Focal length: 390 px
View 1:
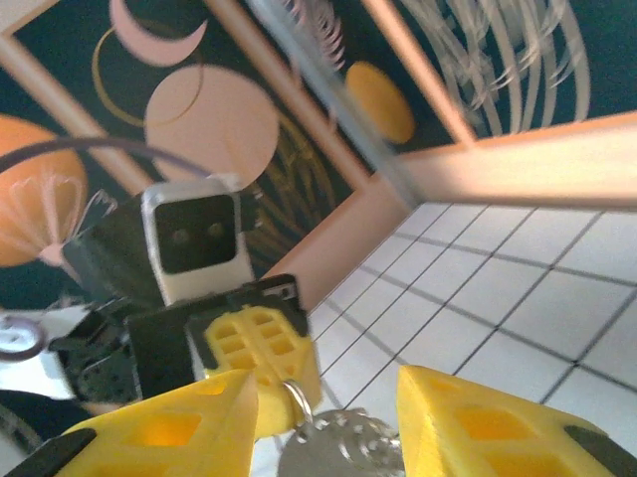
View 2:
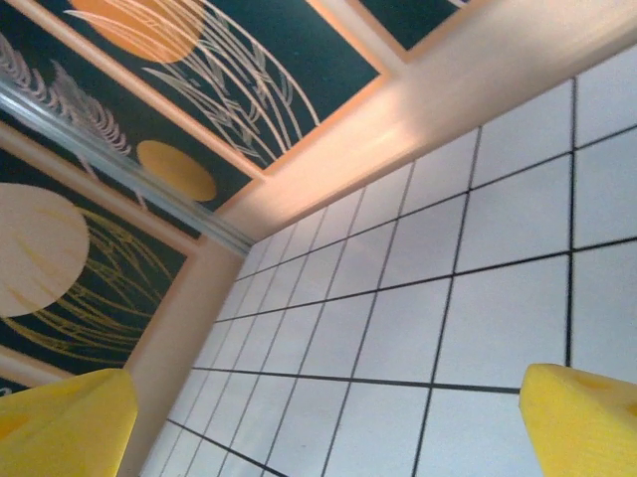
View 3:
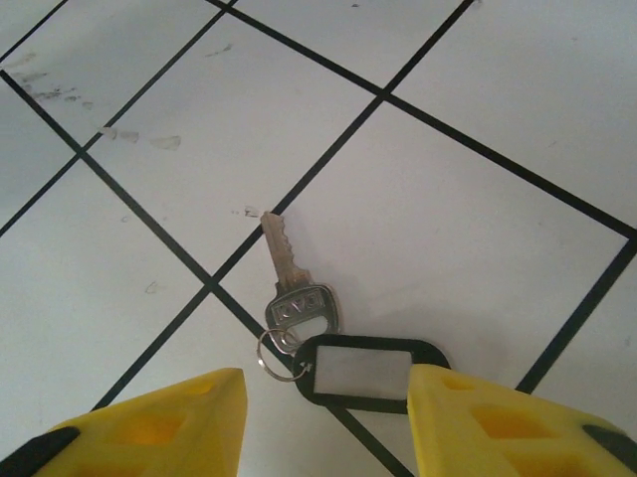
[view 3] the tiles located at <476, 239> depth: 130 mm
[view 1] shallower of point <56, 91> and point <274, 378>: point <274, 378>
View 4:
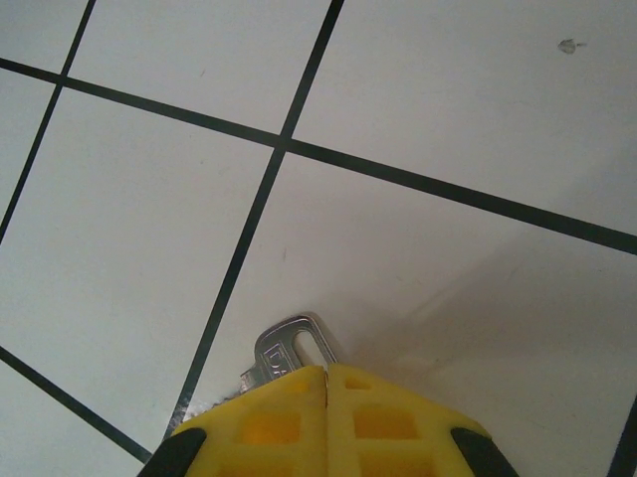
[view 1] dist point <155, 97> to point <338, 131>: 370 mm
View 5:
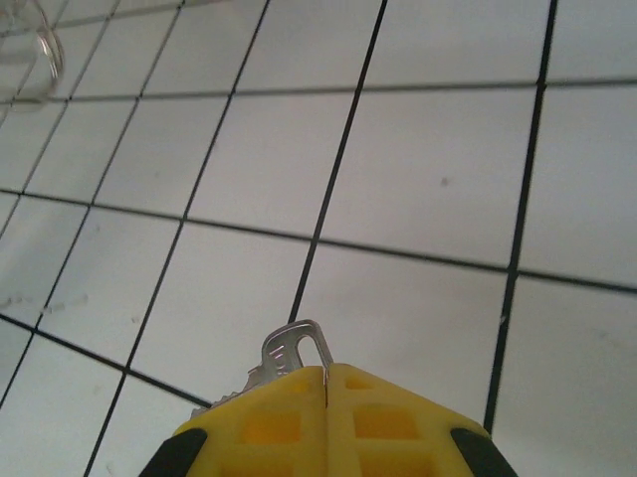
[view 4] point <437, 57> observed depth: 102 mm
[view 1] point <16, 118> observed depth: 671 mm
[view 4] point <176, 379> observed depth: 115 mm
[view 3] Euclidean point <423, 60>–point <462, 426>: 141 mm
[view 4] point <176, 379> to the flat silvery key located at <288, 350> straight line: 37 mm
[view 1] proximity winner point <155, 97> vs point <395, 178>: point <155, 97>
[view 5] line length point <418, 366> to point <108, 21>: 442 mm
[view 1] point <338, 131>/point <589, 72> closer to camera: point <589, 72>
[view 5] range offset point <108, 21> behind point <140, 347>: 157 mm
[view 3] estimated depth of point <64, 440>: 61 mm
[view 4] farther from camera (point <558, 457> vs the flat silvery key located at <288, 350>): the flat silvery key located at <288, 350>
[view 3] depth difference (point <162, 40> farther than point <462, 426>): 134 mm
